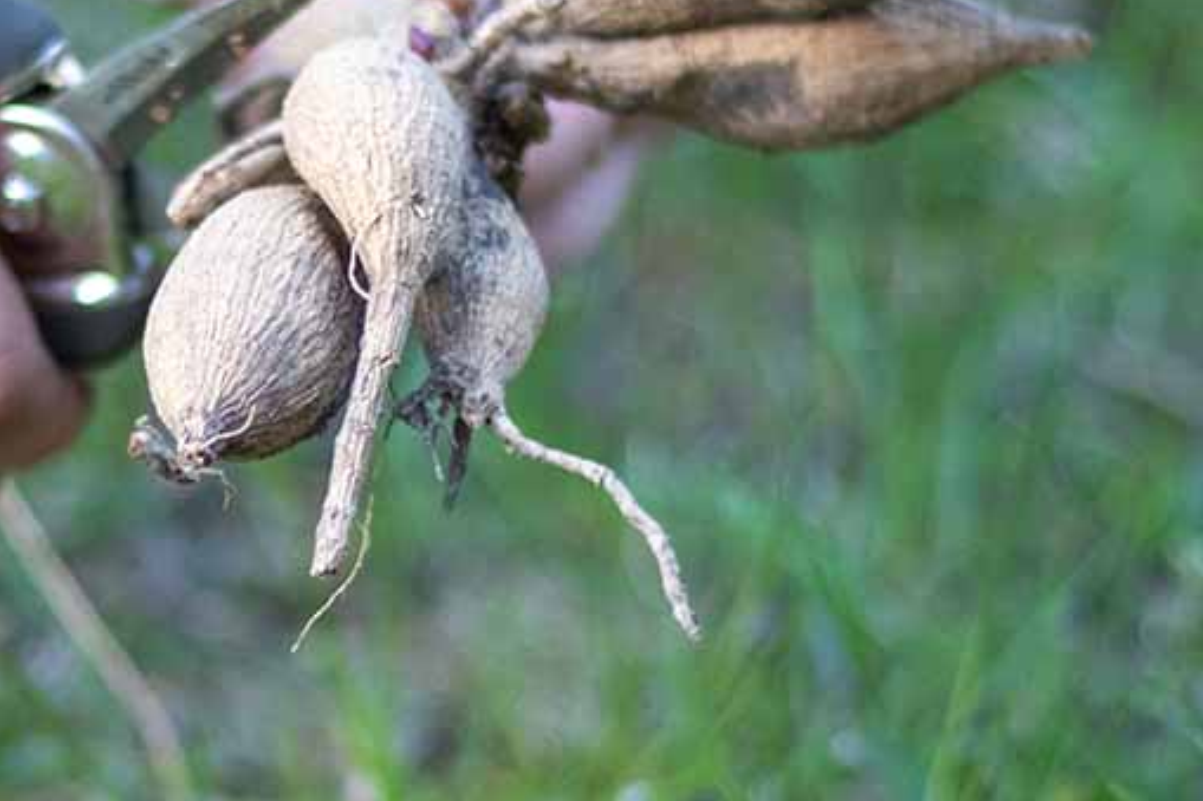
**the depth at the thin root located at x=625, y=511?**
45 cm

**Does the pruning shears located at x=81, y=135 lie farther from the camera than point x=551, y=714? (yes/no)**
no

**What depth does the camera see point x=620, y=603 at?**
69 cm

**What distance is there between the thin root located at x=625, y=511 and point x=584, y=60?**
10 cm

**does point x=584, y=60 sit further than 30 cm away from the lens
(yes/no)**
yes

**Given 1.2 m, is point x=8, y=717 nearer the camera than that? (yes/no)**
yes

